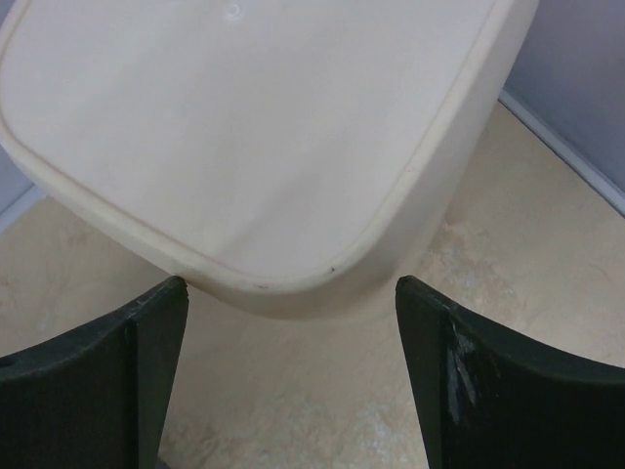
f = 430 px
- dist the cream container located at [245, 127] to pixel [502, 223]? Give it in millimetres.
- around 296 mm
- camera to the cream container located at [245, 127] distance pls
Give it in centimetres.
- around 14.7 cm
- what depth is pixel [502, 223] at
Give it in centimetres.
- around 37.4 cm
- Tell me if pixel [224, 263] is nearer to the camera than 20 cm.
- yes
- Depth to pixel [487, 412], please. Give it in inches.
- around 3.2 in
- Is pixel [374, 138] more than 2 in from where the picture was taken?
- yes
